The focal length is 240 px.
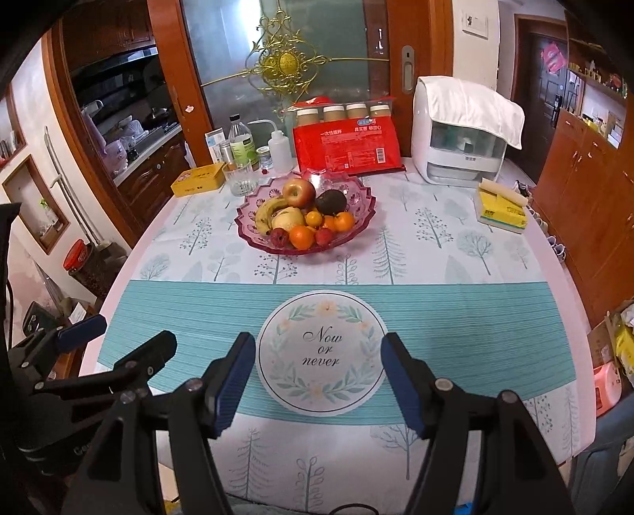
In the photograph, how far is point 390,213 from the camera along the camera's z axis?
522 millimetres

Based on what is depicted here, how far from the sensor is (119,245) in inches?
46.90

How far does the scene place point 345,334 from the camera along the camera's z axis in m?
0.360

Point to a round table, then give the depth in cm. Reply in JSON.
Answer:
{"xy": [119, 285], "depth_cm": 47.7}

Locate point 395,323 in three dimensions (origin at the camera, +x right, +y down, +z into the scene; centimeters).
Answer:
(12.2, 7.9, 36.2)

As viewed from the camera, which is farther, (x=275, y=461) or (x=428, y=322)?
(x=428, y=322)

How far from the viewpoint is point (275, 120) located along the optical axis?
0.688m

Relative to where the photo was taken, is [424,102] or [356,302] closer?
[356,302]

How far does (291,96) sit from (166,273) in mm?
625

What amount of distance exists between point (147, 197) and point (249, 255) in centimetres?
138.6

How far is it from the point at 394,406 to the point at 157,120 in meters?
2.345

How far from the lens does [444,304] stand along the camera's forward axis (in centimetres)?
36.9

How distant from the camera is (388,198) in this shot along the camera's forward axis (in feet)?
1.829

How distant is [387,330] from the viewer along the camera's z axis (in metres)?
0.356

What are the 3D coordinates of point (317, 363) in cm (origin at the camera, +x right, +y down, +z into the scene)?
(0.0, 13.2, 33.6)

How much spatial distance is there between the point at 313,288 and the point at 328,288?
25 millimetres

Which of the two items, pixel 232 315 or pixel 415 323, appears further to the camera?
pixel 232 315

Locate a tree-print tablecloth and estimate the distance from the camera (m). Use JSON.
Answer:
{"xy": [436, 238], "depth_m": 0.462}

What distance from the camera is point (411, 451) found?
238mm
